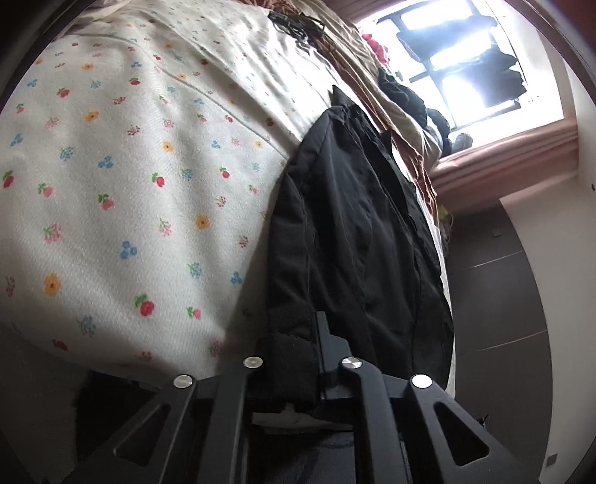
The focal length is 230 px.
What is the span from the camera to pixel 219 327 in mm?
94

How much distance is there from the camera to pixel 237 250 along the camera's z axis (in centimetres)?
11.5

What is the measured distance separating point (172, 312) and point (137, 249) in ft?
0.092

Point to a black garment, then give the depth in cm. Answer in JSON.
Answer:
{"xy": [358, 231], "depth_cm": 20.8}

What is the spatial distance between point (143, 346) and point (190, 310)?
0.026 metres

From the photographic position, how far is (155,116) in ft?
0.284

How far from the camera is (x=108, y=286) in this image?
0.058 m

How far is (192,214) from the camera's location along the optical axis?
98 mm

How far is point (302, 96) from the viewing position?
263mm

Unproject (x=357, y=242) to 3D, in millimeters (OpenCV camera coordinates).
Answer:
(53, -14, 201)

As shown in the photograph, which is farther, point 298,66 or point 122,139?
point 298,66

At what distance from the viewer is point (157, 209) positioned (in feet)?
0.270

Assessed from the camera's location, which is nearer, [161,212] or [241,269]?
[161,212]

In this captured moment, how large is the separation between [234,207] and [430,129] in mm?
1946

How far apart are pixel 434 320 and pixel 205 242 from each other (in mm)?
404

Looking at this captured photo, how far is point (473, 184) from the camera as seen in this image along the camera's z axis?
141.4 centimetres

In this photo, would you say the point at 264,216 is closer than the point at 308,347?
No

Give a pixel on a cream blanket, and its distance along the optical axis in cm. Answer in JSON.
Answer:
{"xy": [157, 123], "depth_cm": 8.7}

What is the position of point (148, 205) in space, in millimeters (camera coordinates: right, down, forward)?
(-63, -22, 78)
